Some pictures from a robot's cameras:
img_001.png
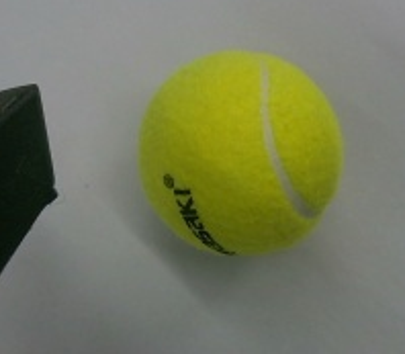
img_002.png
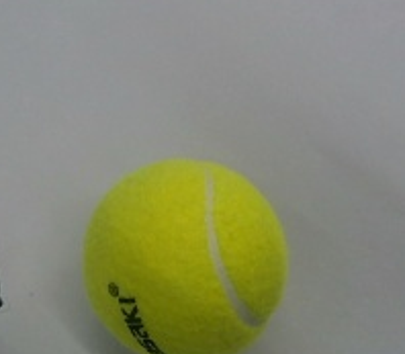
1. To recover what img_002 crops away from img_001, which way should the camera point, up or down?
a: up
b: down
b
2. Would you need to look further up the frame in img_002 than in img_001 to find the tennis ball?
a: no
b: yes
a
